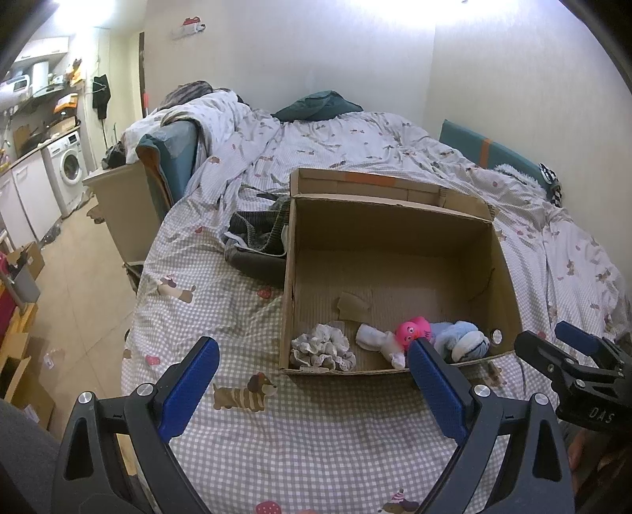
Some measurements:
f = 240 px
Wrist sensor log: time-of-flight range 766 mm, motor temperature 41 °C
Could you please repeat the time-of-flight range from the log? 766 mm
What's the range from the camera to the point @ (462, 340)? around 22.7cm
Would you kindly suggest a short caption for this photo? Robot grippers at a bedside
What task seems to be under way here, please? It looks like small soft items are being sorted into or out of an open cardboard box.
The checked dog-print cover @ (308, 435) vs the white sock @ (377, 340), which is nearer the lens? the checked dog-print cover
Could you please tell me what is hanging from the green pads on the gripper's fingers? The pads on the gripper's fingers are actually blue, and nothing is hanging from them.
Give the depth of the grey-white scrunchie @ (322, 346) relative to the camera. around 24.4cm
